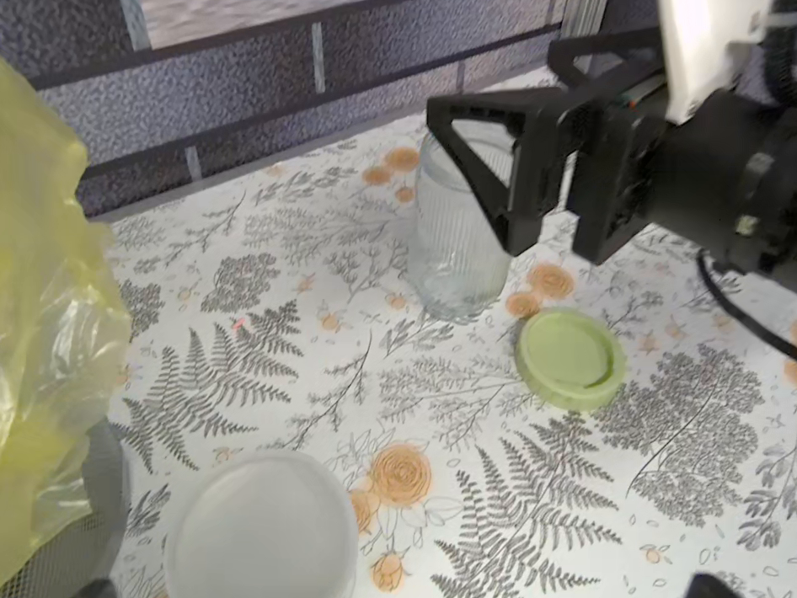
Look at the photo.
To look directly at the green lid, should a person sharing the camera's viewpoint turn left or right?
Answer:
right
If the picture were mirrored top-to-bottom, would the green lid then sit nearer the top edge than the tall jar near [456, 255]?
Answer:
yes
